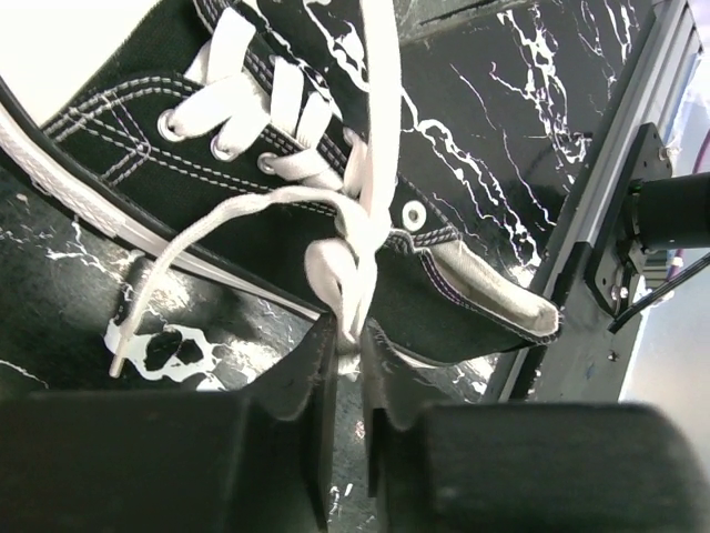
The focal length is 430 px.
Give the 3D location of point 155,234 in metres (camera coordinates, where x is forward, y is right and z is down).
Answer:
(0.144, -0.067, -0.012)

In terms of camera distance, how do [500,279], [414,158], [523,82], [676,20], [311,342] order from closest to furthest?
[311,342]
[500,279]
[414,158]
[523,82]
[676,20]

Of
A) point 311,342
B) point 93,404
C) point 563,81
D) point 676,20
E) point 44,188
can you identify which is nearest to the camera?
point 93,404

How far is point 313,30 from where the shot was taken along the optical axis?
210 mm

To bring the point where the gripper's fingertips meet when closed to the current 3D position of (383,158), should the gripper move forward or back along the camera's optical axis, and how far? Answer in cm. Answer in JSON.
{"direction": "back", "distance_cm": 1.8}

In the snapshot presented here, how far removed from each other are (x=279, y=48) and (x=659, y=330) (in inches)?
17.93

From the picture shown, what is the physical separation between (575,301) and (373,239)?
0.272 m

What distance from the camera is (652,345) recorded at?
42.9cm

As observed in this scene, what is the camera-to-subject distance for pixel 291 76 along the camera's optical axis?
0.443 ft

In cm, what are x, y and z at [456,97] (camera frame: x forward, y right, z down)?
(26.9, 6.2, -10.8)

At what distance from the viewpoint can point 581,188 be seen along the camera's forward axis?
361mm

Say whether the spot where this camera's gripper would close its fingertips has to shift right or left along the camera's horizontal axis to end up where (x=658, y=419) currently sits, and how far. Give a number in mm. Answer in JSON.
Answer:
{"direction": "right", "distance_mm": 25}

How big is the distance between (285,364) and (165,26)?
0.106 m

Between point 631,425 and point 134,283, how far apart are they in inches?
6.58

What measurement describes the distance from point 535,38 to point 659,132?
228 millimetres

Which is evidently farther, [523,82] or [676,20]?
[676,20]

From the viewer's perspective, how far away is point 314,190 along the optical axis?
0.446ft

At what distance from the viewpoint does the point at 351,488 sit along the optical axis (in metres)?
0.218

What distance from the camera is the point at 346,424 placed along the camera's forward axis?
8.55 inches

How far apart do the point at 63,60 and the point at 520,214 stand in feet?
0.899

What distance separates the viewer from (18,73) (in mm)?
114

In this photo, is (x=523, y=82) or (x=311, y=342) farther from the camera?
(x=523, y=82)

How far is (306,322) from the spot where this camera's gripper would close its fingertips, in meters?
0.060

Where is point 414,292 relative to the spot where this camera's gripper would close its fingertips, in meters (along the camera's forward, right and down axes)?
(0.039, 0.027, -0.010)

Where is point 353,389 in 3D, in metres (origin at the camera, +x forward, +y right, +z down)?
(0.220, -0.002, 0.060)

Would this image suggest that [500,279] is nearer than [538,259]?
Yes

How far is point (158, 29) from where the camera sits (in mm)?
125
